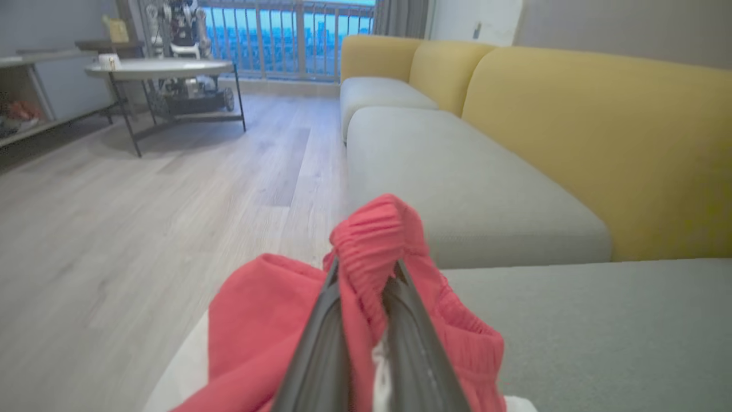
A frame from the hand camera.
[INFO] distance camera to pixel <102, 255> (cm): 91.2
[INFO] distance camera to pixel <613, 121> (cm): 66.7
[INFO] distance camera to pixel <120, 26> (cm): 206.0
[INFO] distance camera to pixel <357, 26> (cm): 326.4
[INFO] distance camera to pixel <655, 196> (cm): 57.5
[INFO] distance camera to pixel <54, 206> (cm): 112.5
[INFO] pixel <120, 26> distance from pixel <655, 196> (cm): 328.3
